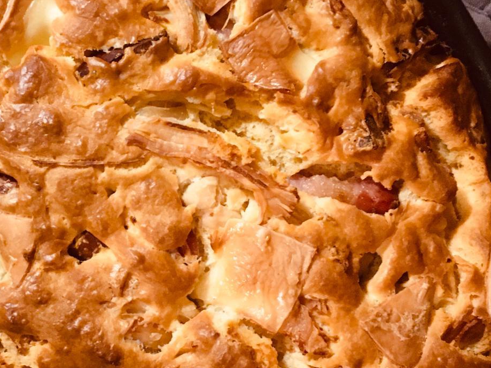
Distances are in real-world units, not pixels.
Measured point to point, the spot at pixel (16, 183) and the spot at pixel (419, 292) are 6in apart.
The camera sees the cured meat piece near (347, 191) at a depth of 15in.
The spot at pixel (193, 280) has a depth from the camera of 15in.
